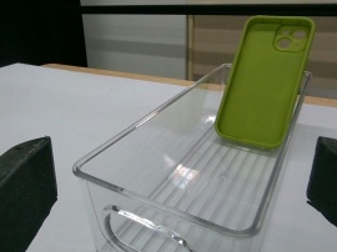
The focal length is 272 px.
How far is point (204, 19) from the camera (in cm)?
143.5
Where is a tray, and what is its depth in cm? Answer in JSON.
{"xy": [167, 212], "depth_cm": 11.8}
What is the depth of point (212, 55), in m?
1.504
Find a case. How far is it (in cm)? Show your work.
Position in the image: (264, 81)
Endpoints: (246, 144), (283, 18)
Span in pixels = sqrt((283 - 246)^2 + (144 - 18)^2) = 131 px
Real span ≈ 15.3 cm
Distance from the camera = focal length * real span / span in pixels = 272 * 15.3 / 131 = 31.8 cm
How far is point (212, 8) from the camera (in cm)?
108.9
